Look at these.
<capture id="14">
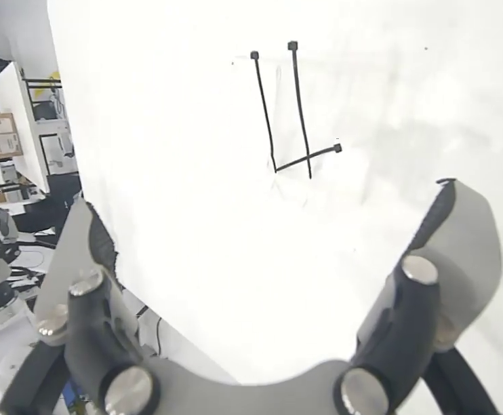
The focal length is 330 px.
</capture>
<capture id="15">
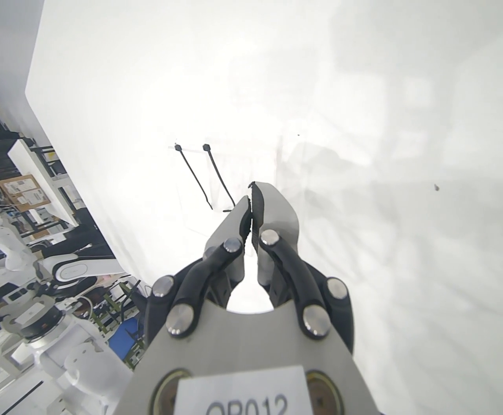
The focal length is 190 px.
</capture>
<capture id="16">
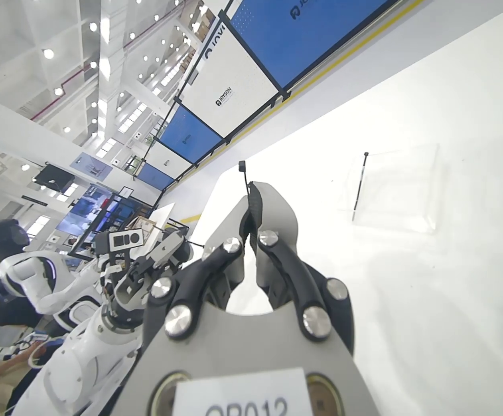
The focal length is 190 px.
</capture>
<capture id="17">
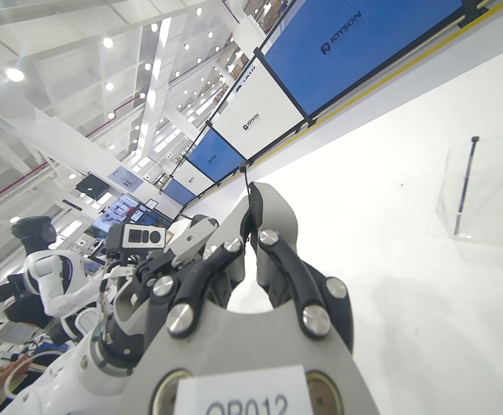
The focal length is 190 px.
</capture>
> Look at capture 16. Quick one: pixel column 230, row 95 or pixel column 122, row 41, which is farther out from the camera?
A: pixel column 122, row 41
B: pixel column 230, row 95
A: pixel column 122, row 41
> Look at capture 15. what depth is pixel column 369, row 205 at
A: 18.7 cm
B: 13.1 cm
B: 13.1 cm
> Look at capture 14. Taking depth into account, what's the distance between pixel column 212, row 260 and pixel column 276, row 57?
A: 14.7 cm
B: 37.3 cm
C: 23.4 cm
C: 23.4 cm
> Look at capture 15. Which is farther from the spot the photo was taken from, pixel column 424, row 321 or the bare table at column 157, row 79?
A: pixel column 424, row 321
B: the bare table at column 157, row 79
B: the bare table at column 157, row 79
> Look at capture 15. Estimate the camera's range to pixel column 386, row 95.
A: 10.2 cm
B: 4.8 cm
A: 10.2 cm
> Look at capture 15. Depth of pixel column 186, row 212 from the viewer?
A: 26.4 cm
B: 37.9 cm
A: 26.4 cm
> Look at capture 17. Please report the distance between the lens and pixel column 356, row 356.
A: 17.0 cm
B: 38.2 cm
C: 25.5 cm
A: 17.0 cm
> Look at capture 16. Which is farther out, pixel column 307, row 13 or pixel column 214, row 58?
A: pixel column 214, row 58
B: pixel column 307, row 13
A: pixel column 214, row 58
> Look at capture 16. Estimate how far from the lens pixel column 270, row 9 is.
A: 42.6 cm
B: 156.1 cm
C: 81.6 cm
B: 156.1 cm
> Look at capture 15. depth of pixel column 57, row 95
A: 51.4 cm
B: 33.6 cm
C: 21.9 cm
B: 33.6 cm
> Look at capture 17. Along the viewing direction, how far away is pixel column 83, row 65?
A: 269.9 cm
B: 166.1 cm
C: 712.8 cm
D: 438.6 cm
D: 438.6 cm
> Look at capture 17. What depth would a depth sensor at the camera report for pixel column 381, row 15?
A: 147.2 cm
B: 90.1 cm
A: 147.2 cm
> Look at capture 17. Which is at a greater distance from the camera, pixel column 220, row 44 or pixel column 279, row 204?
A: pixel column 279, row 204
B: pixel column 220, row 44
B: pixel column 220, row 44
